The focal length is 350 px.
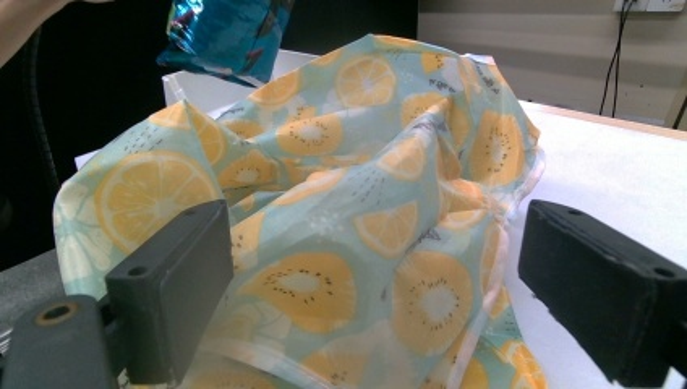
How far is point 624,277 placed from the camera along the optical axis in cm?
6.2

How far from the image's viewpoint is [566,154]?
0.36 meters

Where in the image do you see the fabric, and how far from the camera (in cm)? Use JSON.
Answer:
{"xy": [341, 243], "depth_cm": 12.5}

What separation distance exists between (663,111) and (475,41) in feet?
2.37

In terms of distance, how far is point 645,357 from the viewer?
0.201 ft

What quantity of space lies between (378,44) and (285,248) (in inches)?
7.21

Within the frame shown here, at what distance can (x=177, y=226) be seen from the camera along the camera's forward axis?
8.1cm

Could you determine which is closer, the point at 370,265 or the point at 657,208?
the point at 370,265

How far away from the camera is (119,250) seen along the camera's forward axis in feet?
0.38

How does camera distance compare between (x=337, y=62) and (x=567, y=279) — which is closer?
(x=567, y=279)

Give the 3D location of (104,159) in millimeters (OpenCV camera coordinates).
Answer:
(-85, -12, 125)

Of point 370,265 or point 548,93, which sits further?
point 548,93

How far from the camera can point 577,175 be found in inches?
13.02

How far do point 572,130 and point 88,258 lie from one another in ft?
1.50

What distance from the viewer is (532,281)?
8.9cm

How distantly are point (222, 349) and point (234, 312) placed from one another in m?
0.01

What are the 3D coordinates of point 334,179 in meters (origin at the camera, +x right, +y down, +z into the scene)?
(-0.003, -0.005, 0.119)

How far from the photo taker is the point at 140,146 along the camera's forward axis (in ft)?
0.43
